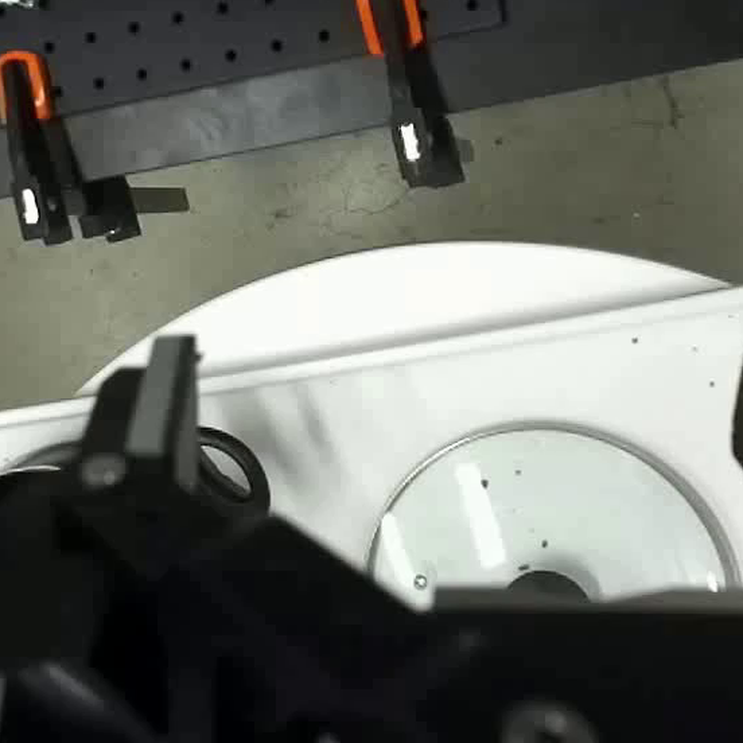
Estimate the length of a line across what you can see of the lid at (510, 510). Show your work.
Actual size ~ 21.0 cm
Edges: (388, 506), (702, 517)
Size in pixels = sqrt((702 - 388)**2 + (517 - 506)**2) = 314 px
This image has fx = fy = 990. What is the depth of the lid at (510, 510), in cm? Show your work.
Depth = focal length * actual size / size in pixels = 990 * 21.0 / 314 = 66.2 cm
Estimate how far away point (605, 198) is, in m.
1.326
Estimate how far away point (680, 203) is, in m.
1.304
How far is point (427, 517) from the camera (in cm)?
70.6
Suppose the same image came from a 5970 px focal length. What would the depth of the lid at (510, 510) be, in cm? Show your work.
Depth = focal length * actual size / size in pixels = 5970 * 21.0 / 314 = 399.3 cm
